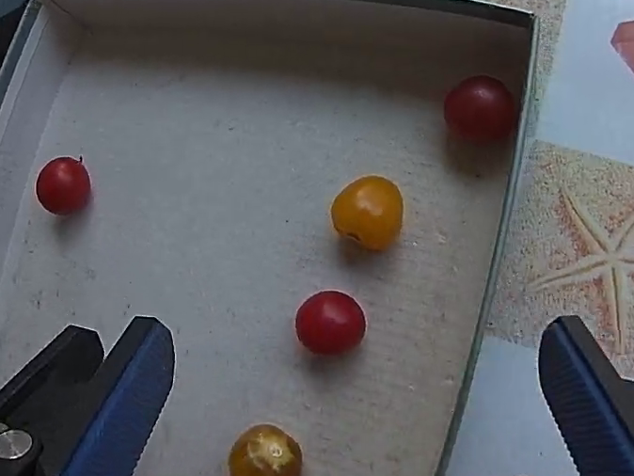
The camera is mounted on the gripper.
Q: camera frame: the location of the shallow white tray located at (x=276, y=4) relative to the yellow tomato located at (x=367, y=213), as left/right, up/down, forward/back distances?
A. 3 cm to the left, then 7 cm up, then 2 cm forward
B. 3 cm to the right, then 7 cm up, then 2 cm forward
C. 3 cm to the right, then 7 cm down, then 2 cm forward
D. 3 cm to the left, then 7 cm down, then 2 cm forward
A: A.
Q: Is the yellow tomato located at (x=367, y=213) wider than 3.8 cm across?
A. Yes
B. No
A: B.
